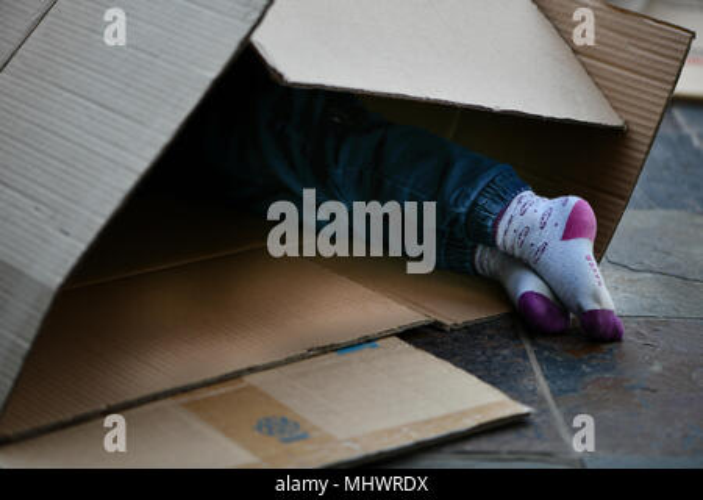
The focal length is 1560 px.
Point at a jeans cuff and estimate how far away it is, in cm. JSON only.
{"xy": [492, 205], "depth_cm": 166.4}
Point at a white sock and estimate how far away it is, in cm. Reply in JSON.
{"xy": [561, 255], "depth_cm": 163.7}
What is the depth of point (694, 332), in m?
1.696
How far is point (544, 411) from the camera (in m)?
1.491
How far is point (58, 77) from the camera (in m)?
1.458
